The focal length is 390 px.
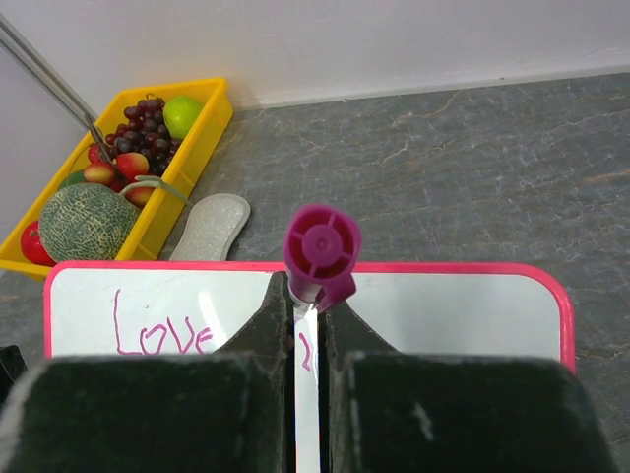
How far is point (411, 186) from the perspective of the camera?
455mm

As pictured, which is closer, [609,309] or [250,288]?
[250,288]

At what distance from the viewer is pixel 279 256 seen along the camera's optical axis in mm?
460

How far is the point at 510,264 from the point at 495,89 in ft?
1.313

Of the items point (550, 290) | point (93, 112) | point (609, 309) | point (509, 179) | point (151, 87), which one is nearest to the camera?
point (550, 290)

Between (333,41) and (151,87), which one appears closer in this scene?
(333,41)

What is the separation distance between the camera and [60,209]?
44.5 centimetres

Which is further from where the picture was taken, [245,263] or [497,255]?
[497,255]

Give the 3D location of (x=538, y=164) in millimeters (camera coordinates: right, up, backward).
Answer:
(247, 80, -418)

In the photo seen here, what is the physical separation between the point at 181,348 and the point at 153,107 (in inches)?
19.83

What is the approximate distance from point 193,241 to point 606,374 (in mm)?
445

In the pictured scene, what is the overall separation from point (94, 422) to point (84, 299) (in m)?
0.288

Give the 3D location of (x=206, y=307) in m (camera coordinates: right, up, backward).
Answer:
(-0.069, -0.046, -0.248)

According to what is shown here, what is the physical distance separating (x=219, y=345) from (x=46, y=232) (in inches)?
13.11

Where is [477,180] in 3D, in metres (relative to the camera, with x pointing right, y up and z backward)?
(0.185, 0.063, -0.431)

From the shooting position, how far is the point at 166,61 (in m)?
0.649

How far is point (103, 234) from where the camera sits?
1.482ft

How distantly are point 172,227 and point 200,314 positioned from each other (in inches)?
12.74

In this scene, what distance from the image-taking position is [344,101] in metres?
0.584

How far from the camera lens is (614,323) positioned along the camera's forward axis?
313 mm

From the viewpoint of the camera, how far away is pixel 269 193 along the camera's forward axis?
0.525m

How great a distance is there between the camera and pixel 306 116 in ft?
1.943

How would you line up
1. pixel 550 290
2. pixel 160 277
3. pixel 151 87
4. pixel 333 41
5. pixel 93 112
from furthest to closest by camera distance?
pixel 93 112 > pixel 151 87 > pixel 333 41 > pixel 160 277 > pixel 550 290
